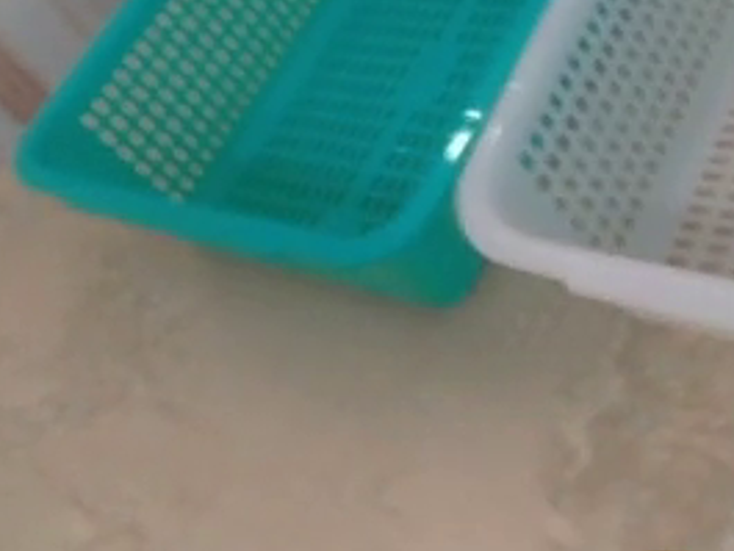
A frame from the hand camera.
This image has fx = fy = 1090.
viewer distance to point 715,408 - 44.0 cm
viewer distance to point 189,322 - 60.3 cm
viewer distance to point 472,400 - 49.5 cm
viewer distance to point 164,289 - 62.6 cm
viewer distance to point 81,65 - 58.8 cm
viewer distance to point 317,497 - 50.5 cm
